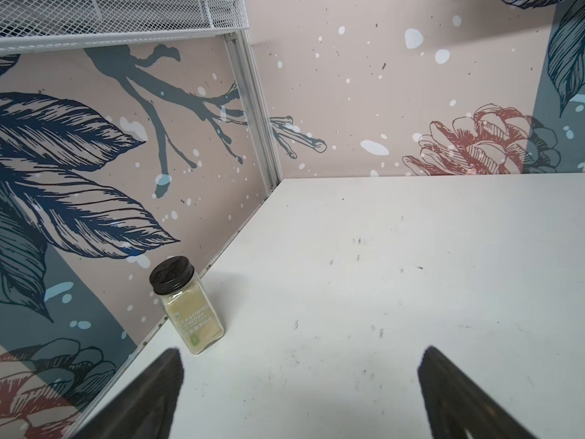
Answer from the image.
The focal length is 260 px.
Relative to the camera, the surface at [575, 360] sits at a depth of 226 millimetres.
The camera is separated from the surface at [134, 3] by 319 millimetres.
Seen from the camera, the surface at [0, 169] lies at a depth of 267 millimetres.
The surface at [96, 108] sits 341 millimetres from the camera.
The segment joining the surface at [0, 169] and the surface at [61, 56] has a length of 139 millimetres.
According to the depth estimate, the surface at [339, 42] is 507 millimetres from the camera.
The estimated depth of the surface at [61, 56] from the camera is 304 millimetres.
